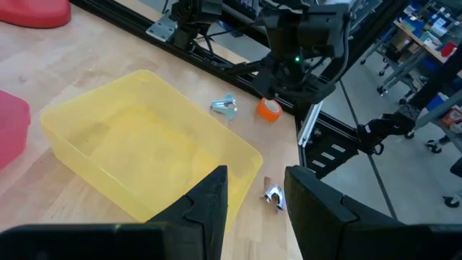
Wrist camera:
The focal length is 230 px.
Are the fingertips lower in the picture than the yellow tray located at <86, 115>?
Yes.
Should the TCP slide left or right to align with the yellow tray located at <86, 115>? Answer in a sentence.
With respect to the fingers, the yellow tray located at <86, 115> is located on the left.
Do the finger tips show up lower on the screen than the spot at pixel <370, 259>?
No.
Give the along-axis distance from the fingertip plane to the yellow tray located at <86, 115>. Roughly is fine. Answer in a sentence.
Ignoring sideways offset, the yellow tray located at <86, 115> is ahead of the fingertips along the tool axis by 23 cm.
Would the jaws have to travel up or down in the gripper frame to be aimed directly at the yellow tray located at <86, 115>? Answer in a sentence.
In the gripper frame, pointing straight at the yellow tray located at <86, 115> requires the gripper to move down.
